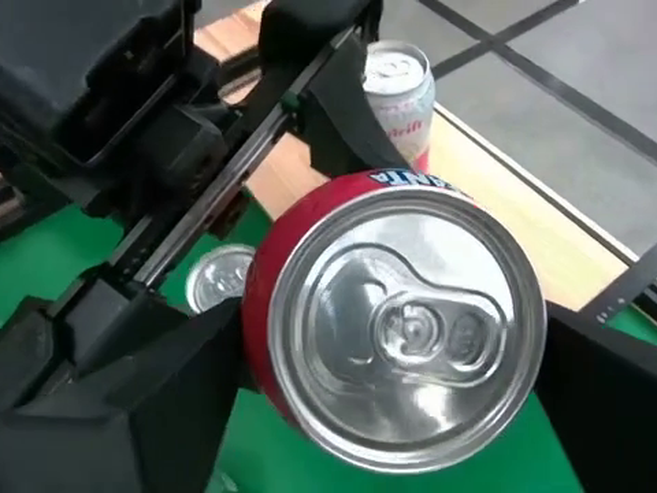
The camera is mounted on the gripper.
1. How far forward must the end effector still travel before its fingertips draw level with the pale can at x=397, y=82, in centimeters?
22.1cm.
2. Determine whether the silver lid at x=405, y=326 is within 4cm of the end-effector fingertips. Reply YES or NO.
YES.
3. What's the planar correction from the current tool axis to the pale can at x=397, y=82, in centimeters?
2.0cm to the right and 5.2cm up.
